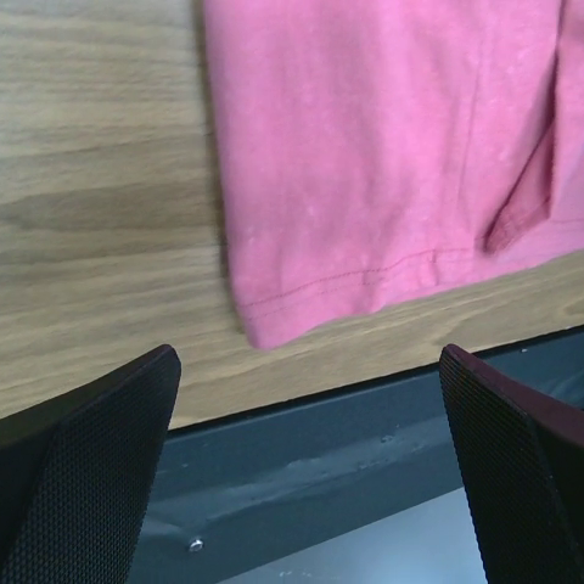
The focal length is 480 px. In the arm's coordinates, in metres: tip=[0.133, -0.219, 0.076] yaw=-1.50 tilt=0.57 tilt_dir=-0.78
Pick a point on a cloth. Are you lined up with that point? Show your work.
Cloth: at (417, 149)
Going straight down, the gripper lands at: (244, 275)
Error right in the image ≈ 0.082 m
Error up in the image ≈ 0.044 m
Image right, in the arm's axes = (cos(yaw), sin(yaw)) = (cos(-1.50), sin(-1.50)) = (0.071, -0.997)
Image up, in the arm's axes = (-sin(yaw), cos(yaw)) = (0.997, 0.071)
Move = error right · image right + error up · image up = 0.082 · (0.071, -0.997) + 0.044 · (0.997, 0.071) = (0.050, -0.079) m
Target = tip + move = (0.133, -0.219) + (0.050, -0.079) = (0.183, -0.298) m
Distance to move = √(0.050² + (-0.079)²) = 0.093 m
Lined up (within 0.02 m)? 0.093 ≥ 0.02, so no
